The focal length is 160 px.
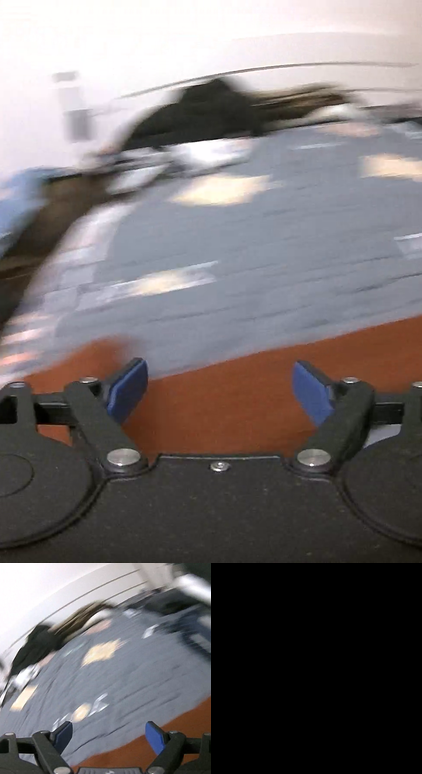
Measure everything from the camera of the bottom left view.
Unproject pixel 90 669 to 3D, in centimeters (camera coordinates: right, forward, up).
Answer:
(-6.2, 68.0, -0.6)

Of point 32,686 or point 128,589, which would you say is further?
point 128,589

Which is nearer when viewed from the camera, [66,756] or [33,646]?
[66,756]

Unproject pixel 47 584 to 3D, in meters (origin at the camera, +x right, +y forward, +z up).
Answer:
(-0.624, 1.500, 0.933)

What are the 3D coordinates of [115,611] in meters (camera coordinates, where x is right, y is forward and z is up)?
(0.089, 1.453, 0.540)

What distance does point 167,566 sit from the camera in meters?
1.272

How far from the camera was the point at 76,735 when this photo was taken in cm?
38.5

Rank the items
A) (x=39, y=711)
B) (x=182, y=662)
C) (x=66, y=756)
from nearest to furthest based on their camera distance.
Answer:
(x=66, y=756) → (x=182, y=662) → (x=39, y=711)

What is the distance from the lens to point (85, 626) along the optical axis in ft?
4.484

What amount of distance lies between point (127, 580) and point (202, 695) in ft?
5.270

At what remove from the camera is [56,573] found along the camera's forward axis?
57.74 inches

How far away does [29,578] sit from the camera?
56.75 inches

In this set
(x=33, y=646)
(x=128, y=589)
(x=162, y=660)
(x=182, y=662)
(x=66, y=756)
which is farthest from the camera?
(x=128, y=589)

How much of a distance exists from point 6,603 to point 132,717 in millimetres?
1909

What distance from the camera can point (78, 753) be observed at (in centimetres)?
33.1

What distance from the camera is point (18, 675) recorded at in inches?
39.92

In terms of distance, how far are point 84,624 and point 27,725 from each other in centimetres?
103.7

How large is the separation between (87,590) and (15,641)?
3.280ft

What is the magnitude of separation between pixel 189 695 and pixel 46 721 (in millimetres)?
454

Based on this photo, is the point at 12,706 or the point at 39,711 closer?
the point at 39,711

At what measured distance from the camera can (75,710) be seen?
0.478 metres

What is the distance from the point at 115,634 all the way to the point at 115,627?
0.504 feet

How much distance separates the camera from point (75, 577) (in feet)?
4.941
